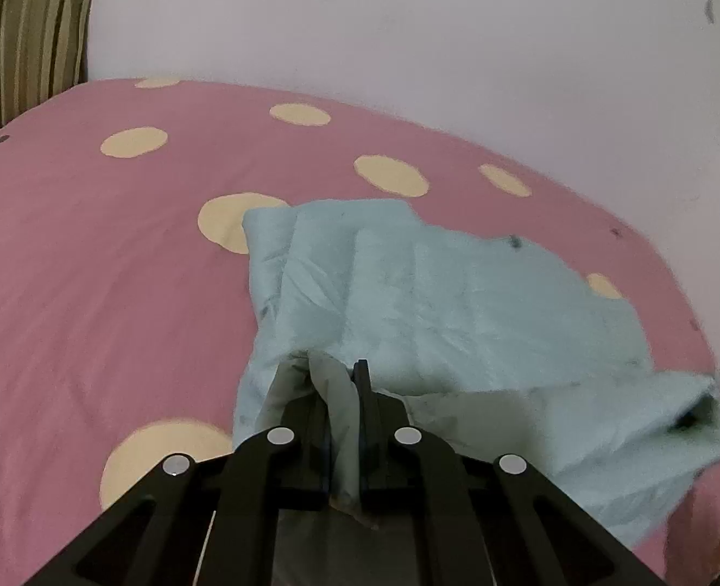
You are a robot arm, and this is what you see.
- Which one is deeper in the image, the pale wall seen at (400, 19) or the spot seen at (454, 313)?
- The pale wall.
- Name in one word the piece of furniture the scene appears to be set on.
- Bed
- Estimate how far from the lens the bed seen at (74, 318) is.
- 0.20 m.
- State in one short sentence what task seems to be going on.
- The gripper seems to be folding or unfolding a pale blue cloth item.
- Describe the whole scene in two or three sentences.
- A black gripper with pale round dots pinches a fold of a light blue, padded-looking fabric item. The fabric lies on a pink sheet patterned with large cream-yellow spots. Behind it is a plain pale wall, with a bit of striped fabric in the upper left corner.
